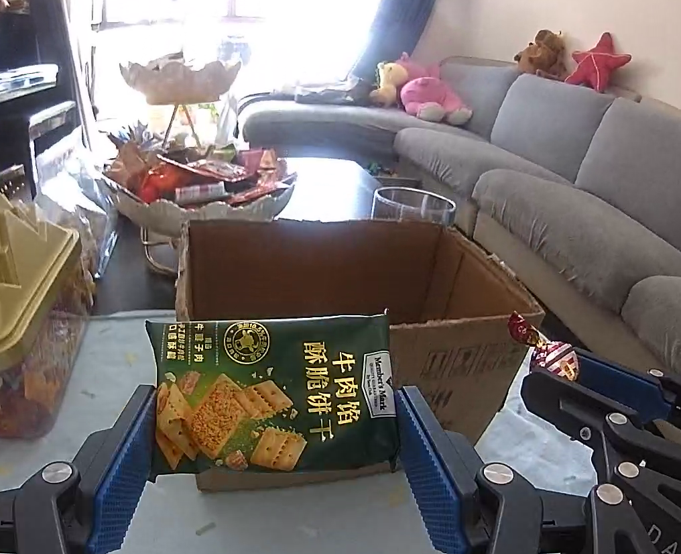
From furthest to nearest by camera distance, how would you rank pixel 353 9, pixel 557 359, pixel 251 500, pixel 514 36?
pixel 353 9 > pixel 514 36 > pixel 251 500 > pixel 557 359

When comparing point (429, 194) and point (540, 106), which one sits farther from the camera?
point (540, 106)

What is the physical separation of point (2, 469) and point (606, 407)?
387 mm

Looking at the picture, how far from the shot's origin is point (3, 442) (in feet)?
0.776

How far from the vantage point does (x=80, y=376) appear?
12.86 inches

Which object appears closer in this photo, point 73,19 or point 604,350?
point 604,350

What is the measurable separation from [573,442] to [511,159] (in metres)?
1.523

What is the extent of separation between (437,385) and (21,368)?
0.990ft

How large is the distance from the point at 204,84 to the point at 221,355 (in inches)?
20.65

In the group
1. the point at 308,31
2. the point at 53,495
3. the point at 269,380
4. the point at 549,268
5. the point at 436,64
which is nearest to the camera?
the point at 53,495

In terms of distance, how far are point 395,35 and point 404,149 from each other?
1.270 meters

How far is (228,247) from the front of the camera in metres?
0.318

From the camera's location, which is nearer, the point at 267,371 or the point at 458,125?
the point at 267,371

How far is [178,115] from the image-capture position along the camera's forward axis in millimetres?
641

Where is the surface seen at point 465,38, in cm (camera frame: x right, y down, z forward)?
(98.0, -172.8, 257.5)

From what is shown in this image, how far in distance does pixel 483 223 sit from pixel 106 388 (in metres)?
1.311

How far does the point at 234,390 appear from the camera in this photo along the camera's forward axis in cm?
11.0

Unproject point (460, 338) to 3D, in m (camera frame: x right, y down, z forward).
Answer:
(0.072, 0.035, 0.234)

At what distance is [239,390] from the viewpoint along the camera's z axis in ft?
0.363

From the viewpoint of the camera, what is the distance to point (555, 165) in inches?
64.83

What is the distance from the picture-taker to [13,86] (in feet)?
4.147

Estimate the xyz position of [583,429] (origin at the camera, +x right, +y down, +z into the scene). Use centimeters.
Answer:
(8.8, 5.2, 12.0)

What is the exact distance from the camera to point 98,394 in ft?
1.031
